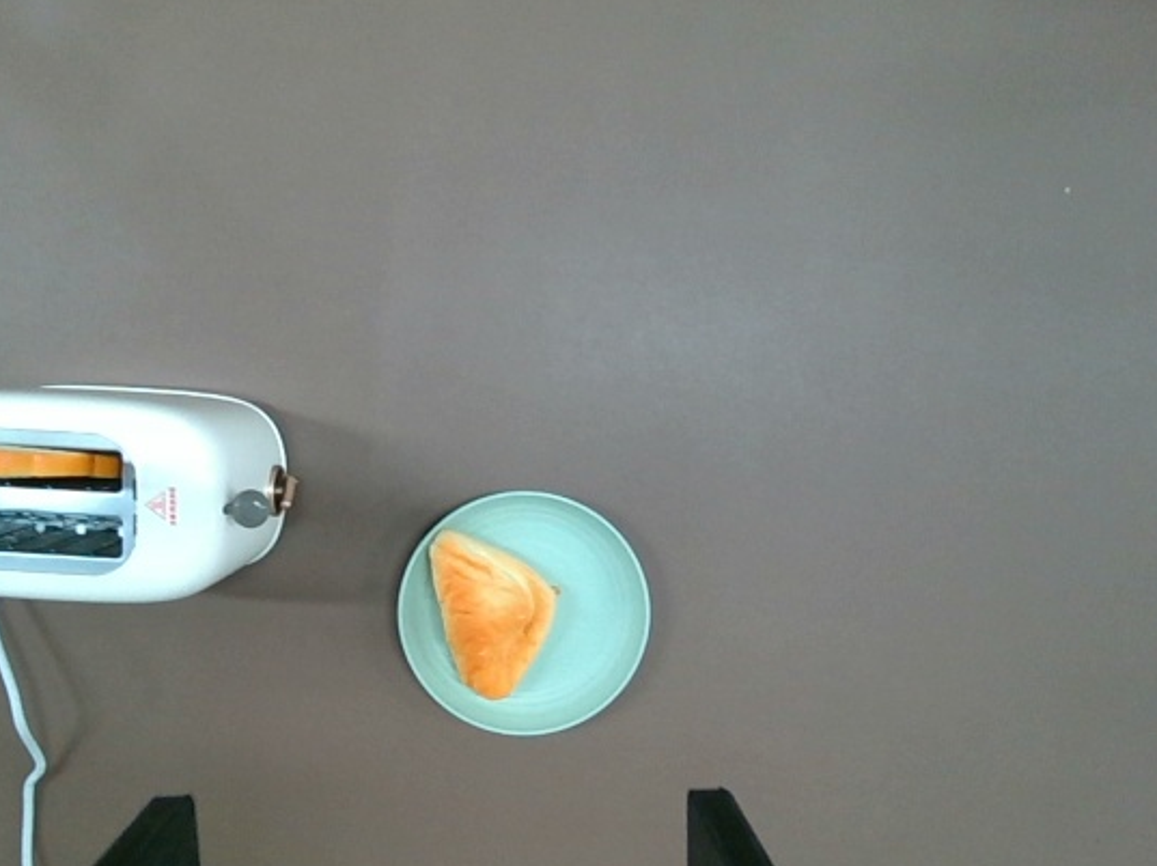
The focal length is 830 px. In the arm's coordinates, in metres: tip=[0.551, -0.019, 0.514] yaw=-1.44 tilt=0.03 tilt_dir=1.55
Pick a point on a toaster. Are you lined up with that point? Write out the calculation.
Toaster: pixel (190, 498)
Where the gripper would land: (510, 485)
Gap right in the image ≈ -0.194 m
Gap up in the image ≈ 0.012 m
Image right, in the arm's axes = (cos(yaw), sin(yaw)) = (cos(-1.44), sin(-1.44)) = (0.130, -0.991)
Image up, in the arm's axes = (-sin(yaw), cos(yaw)) = (0.991, 0.130)
Move = gap right × image right + gap up × image up = -0.194 × (0.130, -0.991) + 0.012 × (0.991, 0.130) = (-0.013, 0.194) m
New position = tip + move = (0.551, -0.019) + (-0.013, 0.194) = (0.538, 0.175) m
Length of the move = √((-0.013)² + 0.194²) = 0.194 m
Lined up (within 0.02 m)? 0.194 ≥ 0.02, so no
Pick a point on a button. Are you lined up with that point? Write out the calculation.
Button: pixel (244, 507)
Where the gripper would land: (510, 485)
Gap right in the image ≈ -0.167 m
Gap up in the image ≈ 0.005 m, ignoring height (the point only appears below the landing spot because of the viewpoint)
Image right, in the arm's axes = (cos(yaw), sin(yaw)) = (cos(-1.44), sin(-1.44)) = (0.130, -0.991)
Image up, in the arm's axes = (-sin(yaw), cos(yaw)) = (0.991, 0.130)
Move = gap right × image right + gap up × image up = -0.167 × (0.130, -0.991) + 0.005 × (0.991, 0.130) = (-0.017, 0.166) m
New position = tip + move = (0.551, -0.019) + (-0.017, 0.166) = (0.534, 0.147) m
Length of the move = √((-0.017)² + 0.166²) = 0.167 m
Lined up (within 0.02 m)? 0.167 ≥ 0.02, so no
